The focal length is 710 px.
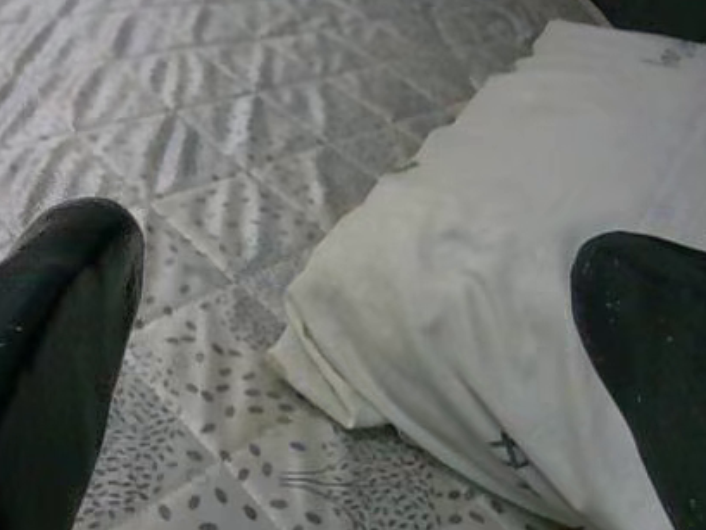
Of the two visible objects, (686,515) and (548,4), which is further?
(548,4)

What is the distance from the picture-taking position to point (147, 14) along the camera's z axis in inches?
29.44

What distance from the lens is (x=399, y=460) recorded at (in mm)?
421

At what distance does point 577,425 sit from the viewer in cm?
35.1

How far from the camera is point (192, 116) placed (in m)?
0.623

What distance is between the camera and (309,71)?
75.4 cm

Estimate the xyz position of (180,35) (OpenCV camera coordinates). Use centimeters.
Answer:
(-18.8, -25.0, 73.3)

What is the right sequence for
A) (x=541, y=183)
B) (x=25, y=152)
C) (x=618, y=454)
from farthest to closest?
(x=25, y=152), (x=541, y=183), (x=618, y=454)

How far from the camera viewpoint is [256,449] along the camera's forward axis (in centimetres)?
39.7

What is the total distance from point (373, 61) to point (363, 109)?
128mm

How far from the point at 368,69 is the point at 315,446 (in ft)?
1.668

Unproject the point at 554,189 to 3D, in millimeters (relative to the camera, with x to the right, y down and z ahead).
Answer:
(118, -45, 414)

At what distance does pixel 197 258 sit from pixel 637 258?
16.73 inches

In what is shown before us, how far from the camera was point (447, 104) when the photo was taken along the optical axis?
2.581 ft

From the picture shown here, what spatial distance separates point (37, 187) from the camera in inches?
19.59

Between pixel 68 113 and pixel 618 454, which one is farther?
pixel 68 113

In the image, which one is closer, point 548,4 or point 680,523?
point 680,523

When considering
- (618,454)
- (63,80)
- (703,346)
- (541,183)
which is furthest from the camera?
(63,80)

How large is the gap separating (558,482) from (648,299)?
29.3cm

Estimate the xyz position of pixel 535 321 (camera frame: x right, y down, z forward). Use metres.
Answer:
(0.094, 0.029, 0.367)

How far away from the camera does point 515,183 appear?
421 mm

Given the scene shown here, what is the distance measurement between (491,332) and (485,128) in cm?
17.9

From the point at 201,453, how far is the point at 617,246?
1.068ft
